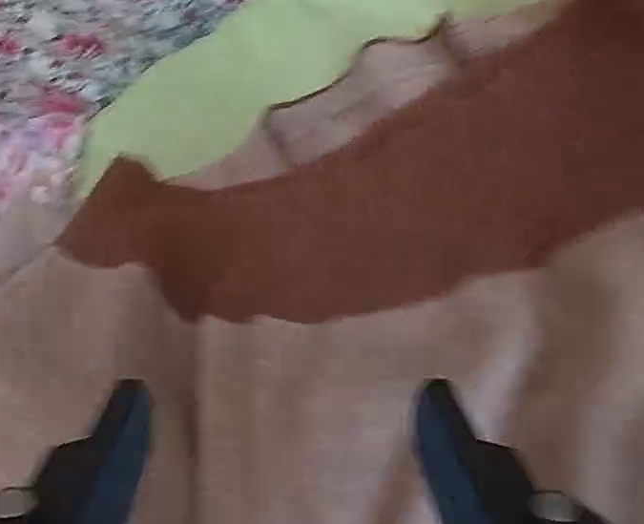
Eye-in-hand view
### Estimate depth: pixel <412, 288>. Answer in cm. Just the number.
23.1

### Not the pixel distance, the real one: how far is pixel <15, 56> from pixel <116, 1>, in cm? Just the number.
21.2

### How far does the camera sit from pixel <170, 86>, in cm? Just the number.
48.3

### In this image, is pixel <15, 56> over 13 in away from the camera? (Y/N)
Y

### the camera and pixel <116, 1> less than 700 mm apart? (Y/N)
Y

